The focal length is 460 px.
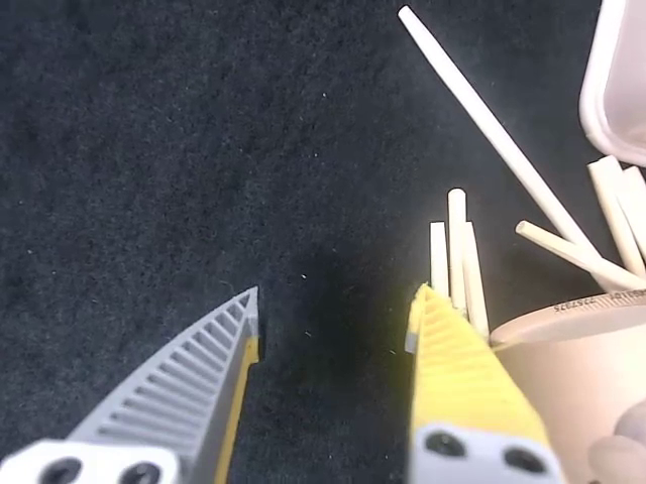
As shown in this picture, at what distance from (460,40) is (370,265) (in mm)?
85

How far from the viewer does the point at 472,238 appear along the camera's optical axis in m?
0.158

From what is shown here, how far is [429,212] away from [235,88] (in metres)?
0.080

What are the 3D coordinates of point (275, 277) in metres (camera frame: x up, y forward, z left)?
(-0.014, 0.157, 0.013)

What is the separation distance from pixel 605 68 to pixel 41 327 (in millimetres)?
215

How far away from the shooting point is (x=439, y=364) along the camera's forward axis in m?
0.103

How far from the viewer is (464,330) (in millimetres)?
117

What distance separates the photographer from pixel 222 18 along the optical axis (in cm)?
15.9

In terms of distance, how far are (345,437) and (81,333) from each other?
0.315ft

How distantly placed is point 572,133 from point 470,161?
1.50 inches

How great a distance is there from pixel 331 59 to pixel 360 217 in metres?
0.056

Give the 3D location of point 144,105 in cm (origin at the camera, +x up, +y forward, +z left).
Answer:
(4.5, 15.7, 5.7)

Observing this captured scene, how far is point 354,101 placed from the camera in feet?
0.524

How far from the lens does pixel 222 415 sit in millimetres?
90

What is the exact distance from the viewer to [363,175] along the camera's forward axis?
159 mm

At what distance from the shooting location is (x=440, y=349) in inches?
4.28

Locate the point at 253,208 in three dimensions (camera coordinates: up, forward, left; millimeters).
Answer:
(10, 158, 20)

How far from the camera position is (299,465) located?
156 mm
